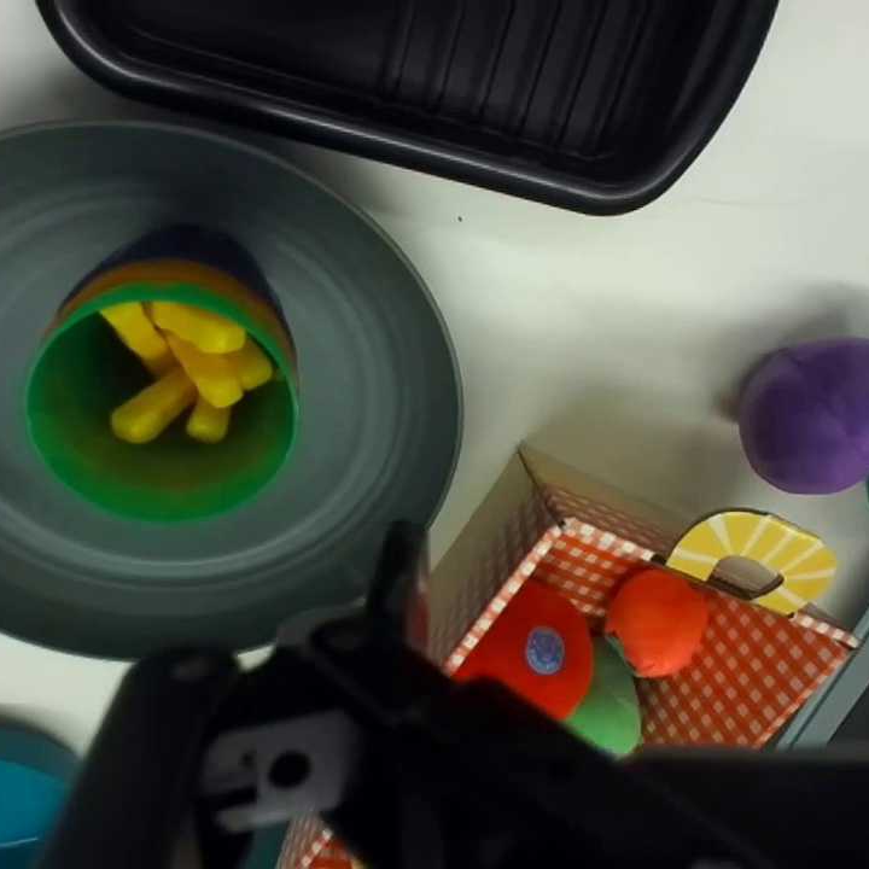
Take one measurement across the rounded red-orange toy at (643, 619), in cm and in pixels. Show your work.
Actual size ≈ 5.1 cm
Edge pixels: (607, 608), (703, 639)
Size in pixels = sqrt((703 - 607)^2 + (639 - 608)^2) = 101 px
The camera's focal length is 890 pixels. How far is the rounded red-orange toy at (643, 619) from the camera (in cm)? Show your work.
Depth = focal length * actual size / size in pixels = 890 * 5.1 / 101 = 44.9 cm
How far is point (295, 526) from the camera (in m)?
0.432
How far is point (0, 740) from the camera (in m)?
0.456
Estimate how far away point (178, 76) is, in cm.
30.5
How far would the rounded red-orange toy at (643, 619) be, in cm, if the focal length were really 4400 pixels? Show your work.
Depth = focal length * actual size / size in pixels = 4400 * 5.1 / 101 = 222.2 cm
